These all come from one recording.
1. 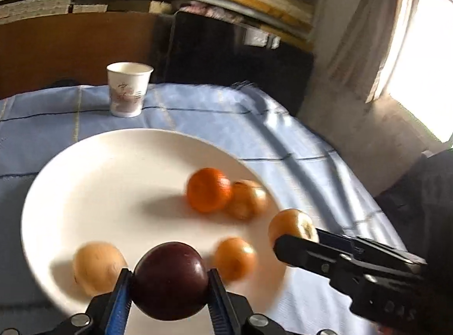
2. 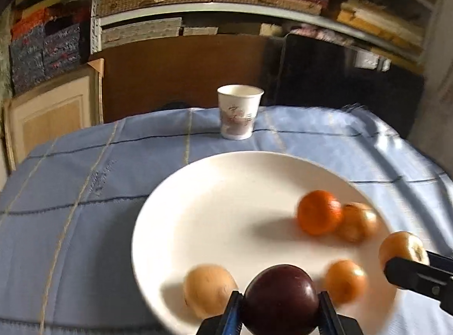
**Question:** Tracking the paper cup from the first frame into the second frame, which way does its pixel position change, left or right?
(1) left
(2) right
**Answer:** (2)

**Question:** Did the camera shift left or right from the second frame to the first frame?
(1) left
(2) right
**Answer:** (2)

